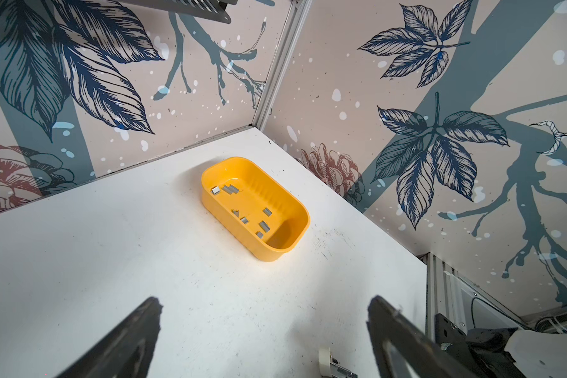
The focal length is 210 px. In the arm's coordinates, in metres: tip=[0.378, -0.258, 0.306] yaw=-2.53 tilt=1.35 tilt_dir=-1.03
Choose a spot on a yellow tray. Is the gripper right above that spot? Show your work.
Yellow tray: at (227, 226)
Going straight down, the gripper lands: below the image
Gap right in the image ≈ 0.014 m
Gap up in the image ≈ 0.252 m
Image right, in the arm's axes = (cos(yaw), sin(yaw)) = (cos(-2.53), sin(-2.53)) = (-0.819, -0.574)
Image up, in the arm's axes = (-sin(yaw), cos(yaw)) = (0.574, -0.819)
Move = gap right × image right + gap up × image up = 0.014 × (-0.819, -0.574) + 0.252 × (0.574, -0.819) = (0.133, -0.214) m
Goal = tip + move = (0.378, -0.258) + (0.133, -0.214) = (0.511, -0.472) m
Length of the move = √(0.133² + (-0.214)²) = 0.252 m
Lined up (within 0.02 m)? 0.252 ≥ 0.02, so no
